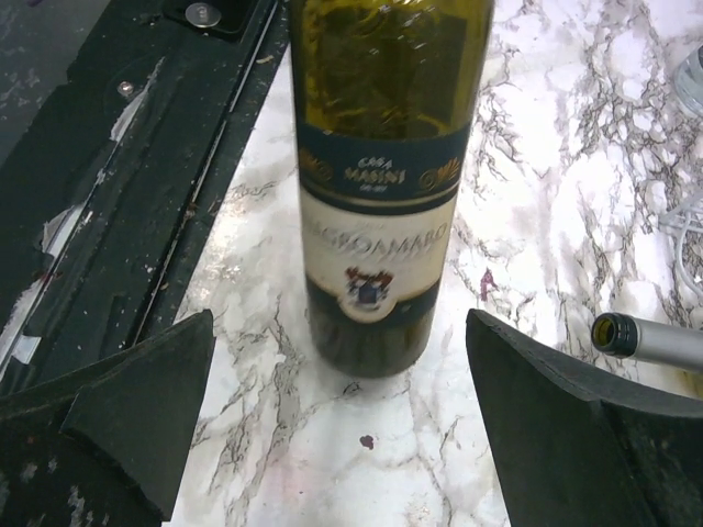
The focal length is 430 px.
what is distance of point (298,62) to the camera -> about 150 mm
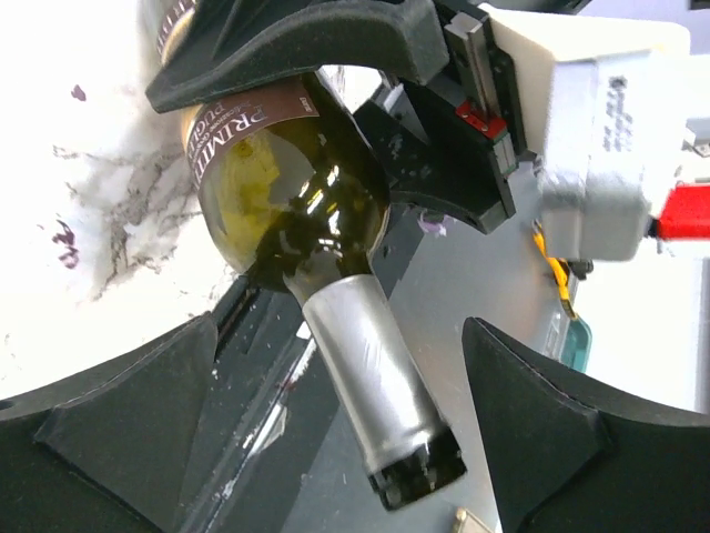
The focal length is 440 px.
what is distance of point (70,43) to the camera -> about 231 mm
